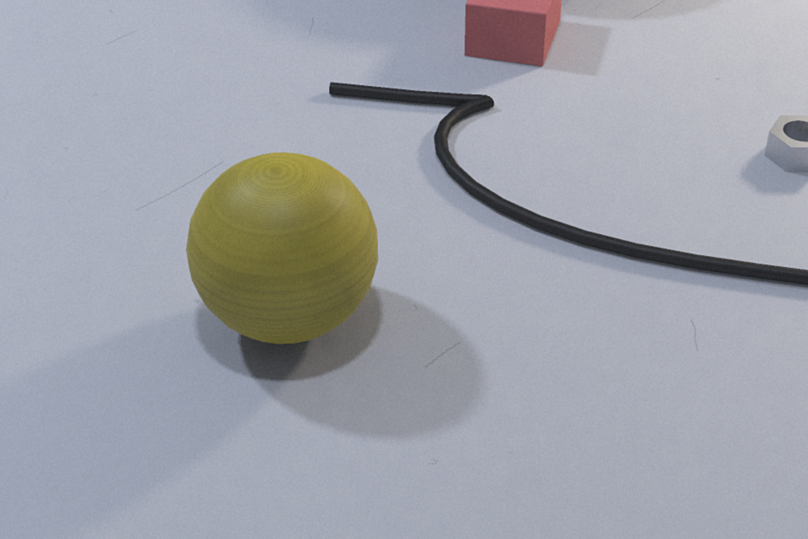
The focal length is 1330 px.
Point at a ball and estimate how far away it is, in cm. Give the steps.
Pixel: (282, 248)
Opposite edges: (186, 248), (377, 248)
Size in pixels = 377 - 186 = 191 px
Actual size ~ 7.1 cm
Distance from the camera = focal length * actual size / size in pixels = 1330 * 7.1 / 191 = 49.4 cm
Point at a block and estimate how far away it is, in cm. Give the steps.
Pixel: (511, 29)
Opposite edges: (465, 33), (555, 33)
Size in pixels = 555 - 465 = 90 px
Actual size ~ 4.7 cm
Distance from the camera = focal length * actual size / size in pixels = 1330 * 4.7 / 90 = 69.5 cm
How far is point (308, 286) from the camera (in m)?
0.48
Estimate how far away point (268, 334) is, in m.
0.49
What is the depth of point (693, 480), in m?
0.47
